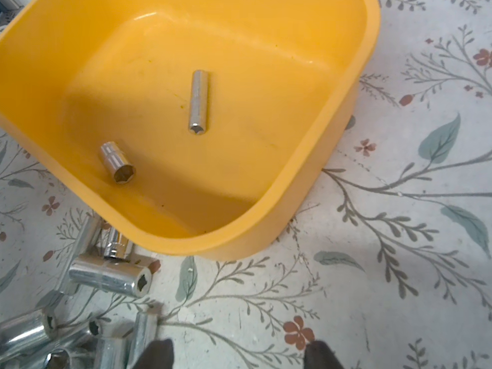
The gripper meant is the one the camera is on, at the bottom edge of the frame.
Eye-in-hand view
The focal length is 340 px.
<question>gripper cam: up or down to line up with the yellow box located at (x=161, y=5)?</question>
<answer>up</answer>
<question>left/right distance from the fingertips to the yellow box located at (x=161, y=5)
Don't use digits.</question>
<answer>seven centimetres left</answer>
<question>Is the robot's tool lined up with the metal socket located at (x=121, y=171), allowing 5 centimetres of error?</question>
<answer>no</answer>
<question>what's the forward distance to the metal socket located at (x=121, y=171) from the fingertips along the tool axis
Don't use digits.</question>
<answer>fourteen centimetres</answer>
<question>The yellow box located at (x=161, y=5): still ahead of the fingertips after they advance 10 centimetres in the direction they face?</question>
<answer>yes</answer>
